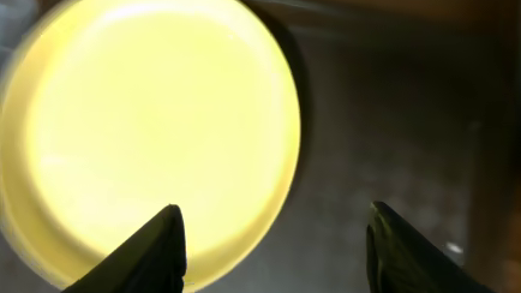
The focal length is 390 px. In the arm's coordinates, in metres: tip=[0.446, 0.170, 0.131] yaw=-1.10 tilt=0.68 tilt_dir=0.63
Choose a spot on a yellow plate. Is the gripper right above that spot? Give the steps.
Yellow plate: at (138, 109)
Spot straight below the gripper: (298, 212)
Offset right in the picture ≈ -0.099 m
Offset up in the picture ≈ 0.061 m
Picture right, in the arm's axes = (cos(yaw), sin(yaw)) = (cos(-1.10), sin(-1.10)) = (0.454, -0.891)
Picture up, in the arm's axes = (-sin(yaw), cos(yaw)) = (0.891, 0.454)
Move = offset right × picture right + offset up × picture up = -0.099 × (0.454, -0.891) + 0.061 × (0.891, 0.454) = (0.009, 0.116) m
Goal = tip + move = (0.446, 0.170) + (0.009, 0.116) = (0.455, 0.286) m
Distance to move = √(0.009² + 0.116²) = 0.116 m
Lined up (within 0.02 m)? 0.116 ≥ 0.02, so no
